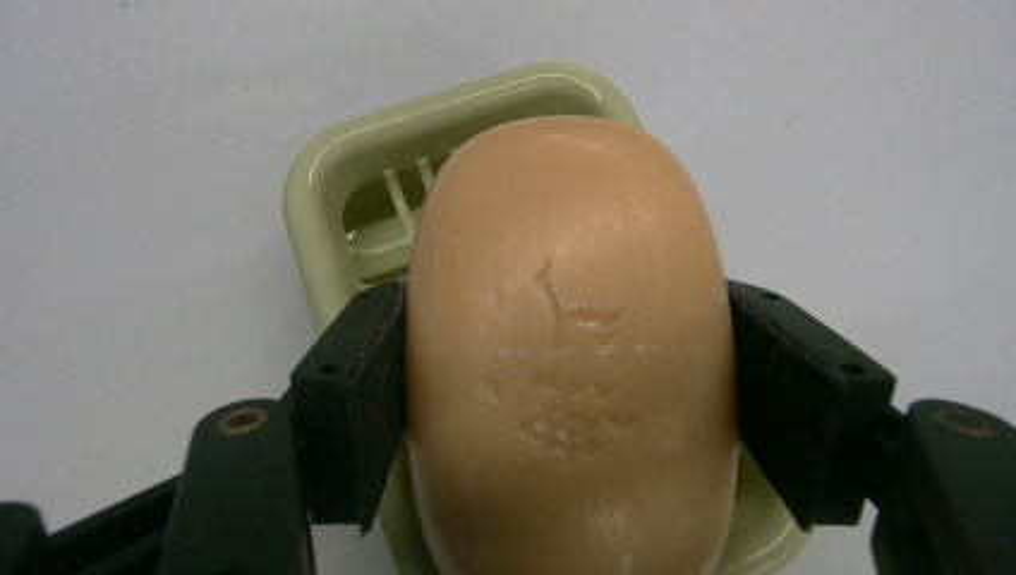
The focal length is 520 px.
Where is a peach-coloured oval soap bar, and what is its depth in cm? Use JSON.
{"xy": [569, 343], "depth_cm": 7.4}
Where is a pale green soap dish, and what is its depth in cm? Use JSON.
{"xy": [365, 168], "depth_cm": 12.3}
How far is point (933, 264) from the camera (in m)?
0.15
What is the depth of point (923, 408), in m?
0.07
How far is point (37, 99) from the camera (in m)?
0.15
